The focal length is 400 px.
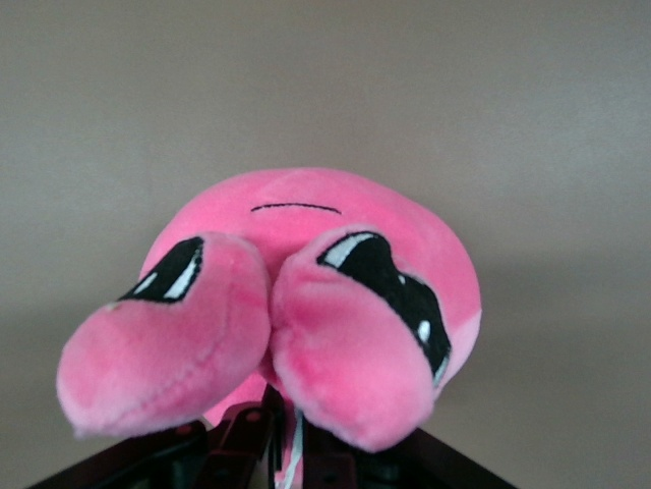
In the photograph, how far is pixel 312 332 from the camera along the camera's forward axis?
107mm

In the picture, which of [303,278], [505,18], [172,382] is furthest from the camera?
[505,18]

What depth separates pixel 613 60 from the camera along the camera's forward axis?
27.6cm

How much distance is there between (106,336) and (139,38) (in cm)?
26.2

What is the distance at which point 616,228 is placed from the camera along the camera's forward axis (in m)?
0.283

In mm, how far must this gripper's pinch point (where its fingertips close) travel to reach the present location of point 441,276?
109

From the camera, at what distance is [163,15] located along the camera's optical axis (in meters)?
0.274

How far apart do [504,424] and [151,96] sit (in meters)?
0.351

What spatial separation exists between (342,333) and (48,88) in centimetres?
29.8

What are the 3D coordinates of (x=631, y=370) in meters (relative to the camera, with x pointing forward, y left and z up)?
(0.289, -0.225, -0.092)

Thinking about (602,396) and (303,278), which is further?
(602,396)

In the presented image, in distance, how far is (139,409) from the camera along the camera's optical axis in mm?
84

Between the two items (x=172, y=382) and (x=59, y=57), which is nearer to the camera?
(x=172, y=382)

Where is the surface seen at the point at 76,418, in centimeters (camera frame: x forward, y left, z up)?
(8.3, 5.4, -3.7)

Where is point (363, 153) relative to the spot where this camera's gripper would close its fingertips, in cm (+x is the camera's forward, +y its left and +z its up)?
(11.6, -3.6, 12.5)

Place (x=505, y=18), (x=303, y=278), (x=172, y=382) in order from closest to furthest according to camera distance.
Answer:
(x=172, y=382) < (x=303, y=278) < (x=505, y=18)

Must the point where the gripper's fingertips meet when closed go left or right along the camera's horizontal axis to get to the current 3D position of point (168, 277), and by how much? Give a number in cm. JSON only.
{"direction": "left", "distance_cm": 3.3}

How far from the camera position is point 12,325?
0.942 ft

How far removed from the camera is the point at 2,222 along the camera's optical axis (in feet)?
0.926

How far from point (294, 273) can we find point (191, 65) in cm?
22.3

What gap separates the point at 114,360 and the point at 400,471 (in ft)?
0.246

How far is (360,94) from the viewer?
277mm

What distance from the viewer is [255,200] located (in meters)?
0.171

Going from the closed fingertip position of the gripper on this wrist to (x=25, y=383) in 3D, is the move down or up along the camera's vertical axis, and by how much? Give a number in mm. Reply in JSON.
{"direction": "down", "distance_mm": 42}

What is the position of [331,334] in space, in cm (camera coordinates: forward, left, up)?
(10.5, -0.1, -2.4)

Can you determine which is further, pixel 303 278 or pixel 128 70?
pixel 128 70

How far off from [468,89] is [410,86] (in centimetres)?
4.1
